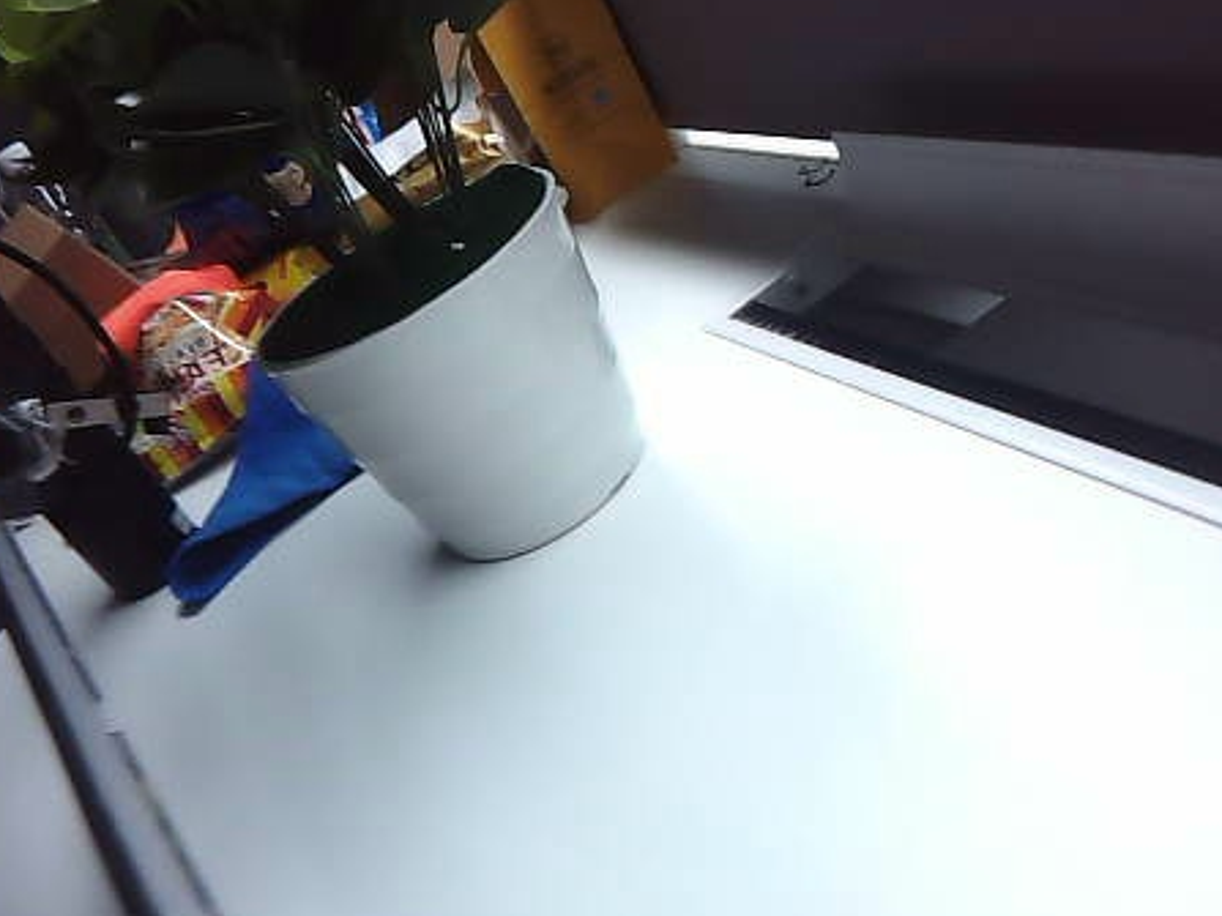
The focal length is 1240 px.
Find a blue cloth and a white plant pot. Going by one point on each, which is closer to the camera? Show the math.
Blue cloth: at (293, 460), depth ≈ 82.5 cm
White plant pot: at (482, 406), depth ≈ 53.9 cm
Compare the depths: 53.9 < 82.5
Answer: white plant pot
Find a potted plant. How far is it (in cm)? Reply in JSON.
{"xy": [189, 34], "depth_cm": 41.0}
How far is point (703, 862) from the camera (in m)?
0.389
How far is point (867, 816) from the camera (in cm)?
37.3
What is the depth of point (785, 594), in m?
0.474
